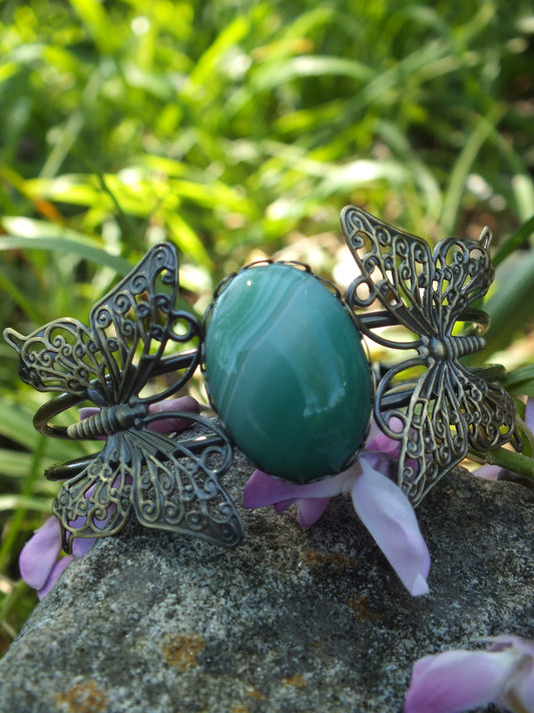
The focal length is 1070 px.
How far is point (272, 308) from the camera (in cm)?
14.5
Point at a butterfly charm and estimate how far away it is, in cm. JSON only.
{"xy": [435, 364], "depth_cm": 15.8}
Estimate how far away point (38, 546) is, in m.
0.167
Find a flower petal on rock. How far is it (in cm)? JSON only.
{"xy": [291, 490], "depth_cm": 15.3}
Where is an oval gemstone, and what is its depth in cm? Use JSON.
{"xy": [287, 373], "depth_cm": 14.2}
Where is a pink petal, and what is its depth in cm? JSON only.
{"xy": [393, 526], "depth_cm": 14.3}
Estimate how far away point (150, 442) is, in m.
0.157
